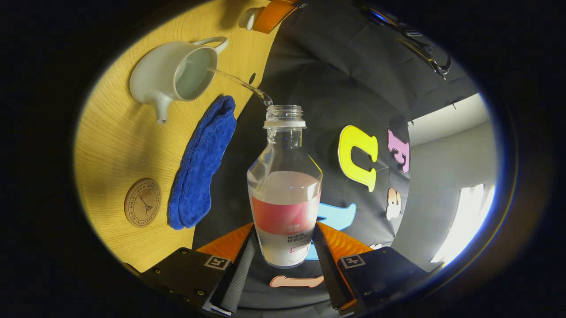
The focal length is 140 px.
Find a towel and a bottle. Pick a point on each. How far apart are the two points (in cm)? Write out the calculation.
Towel: pixel (189, 198), depth ≈ 23.8 cm
Bottle: pixel (284, 172), depth ≈ 8.9 cm
Difference across the image ≈ 20.7 cm
Depth difference = 23.8 − 8.9 = 14.9 cm
Distance = √(difference across the image² + depth difference²) = √(20.7² + 14.9²) = 25.5 cm
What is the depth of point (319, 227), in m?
0.118
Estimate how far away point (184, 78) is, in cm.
9.2
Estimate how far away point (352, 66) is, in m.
0.566
